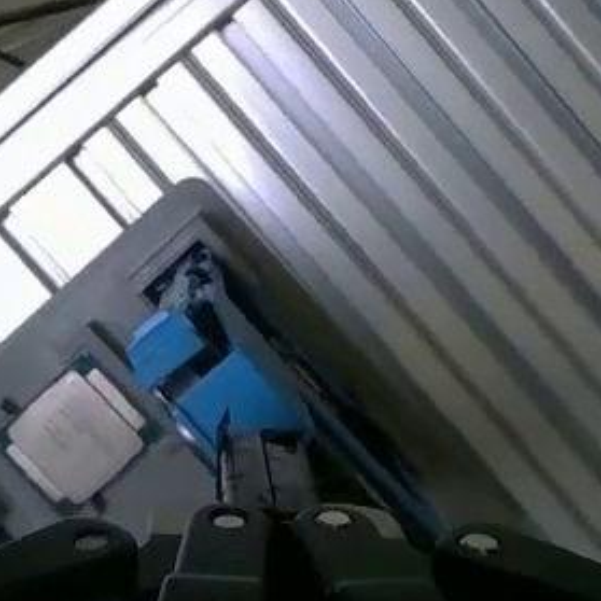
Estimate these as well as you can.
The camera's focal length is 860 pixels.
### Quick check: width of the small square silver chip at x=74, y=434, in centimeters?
Around 4.9cm.

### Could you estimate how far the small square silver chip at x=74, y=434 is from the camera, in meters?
Around 0.327m.

